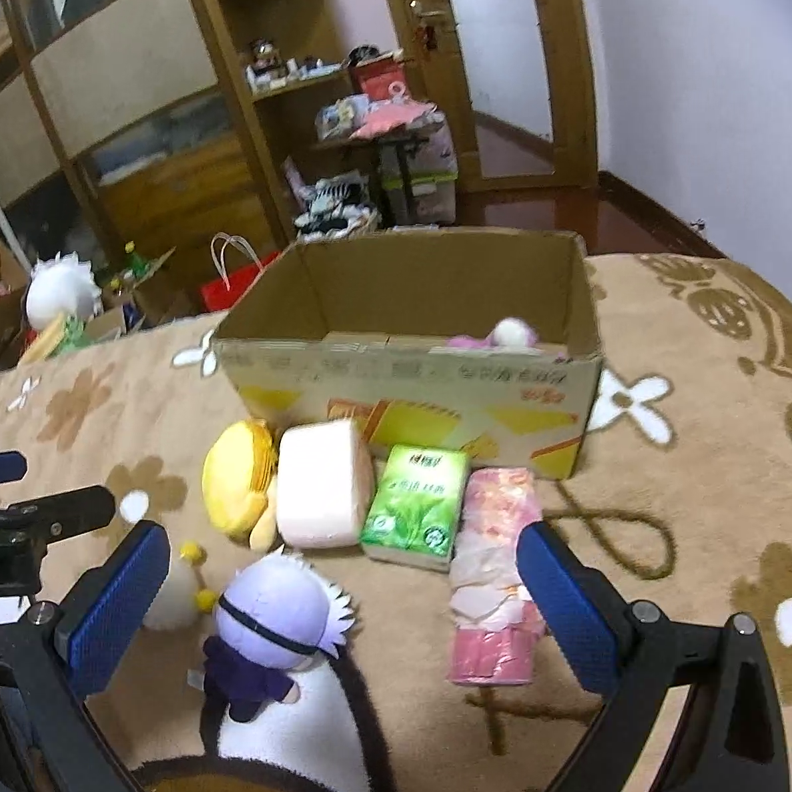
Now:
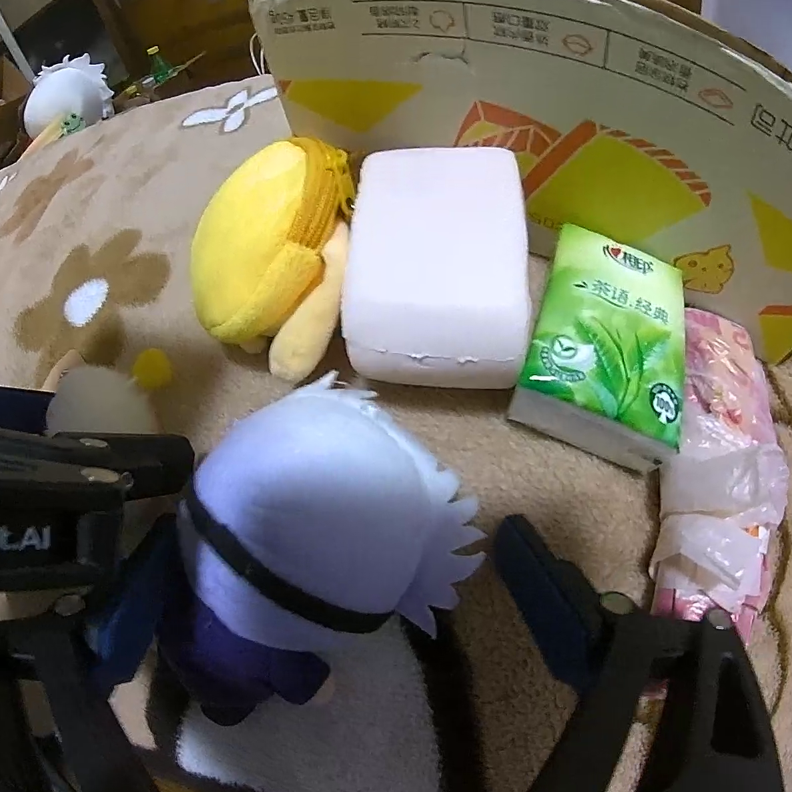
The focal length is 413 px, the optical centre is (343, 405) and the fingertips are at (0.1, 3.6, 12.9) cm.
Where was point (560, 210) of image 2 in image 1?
[391, 437]
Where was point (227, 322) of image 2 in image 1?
[227, 526]
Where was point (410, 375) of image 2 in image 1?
[311, 544]
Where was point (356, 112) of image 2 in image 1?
[276, 402]
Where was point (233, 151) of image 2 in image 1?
[213, 393]
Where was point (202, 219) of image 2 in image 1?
[205, 466]
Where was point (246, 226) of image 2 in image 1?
[230, 480]
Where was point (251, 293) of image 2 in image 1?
[237, 513]
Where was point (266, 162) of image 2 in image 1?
[234, 441]
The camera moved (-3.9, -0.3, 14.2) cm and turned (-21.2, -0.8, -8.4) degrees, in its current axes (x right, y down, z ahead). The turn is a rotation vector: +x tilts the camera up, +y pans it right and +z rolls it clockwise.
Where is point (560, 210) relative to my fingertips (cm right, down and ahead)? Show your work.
In image 1: (391, 437)
Lens distortion: too large to triangulate
Estimated depth ≈ 12.1 cm
Right of the camera ≈ 7.8 cm
Down from the camera ≈ -7.0 cm
Offset = (right, down, depth) - fingertips = (7.8, -7.0, 12.1) - (0.1, 3.6, 12.9) = (7.7, -10.6, -0.8) cm
Between the fingers? no
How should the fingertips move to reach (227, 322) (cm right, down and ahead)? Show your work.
In image 1: (227, 526)
Lens distortion: too large to triangulate
Estimated depth ≈ 12.6 cm
Right of the camera ≈ -3.7 cm
Down from the camera ≈ -2.6 cm
Offset = (right, down, depth) - fingertips = (-3.7, -2.6, 12.6) - (0.1, 3.6, 12.9) = (-3.8, -6.2, -0.3) cm
Between the fingers? no
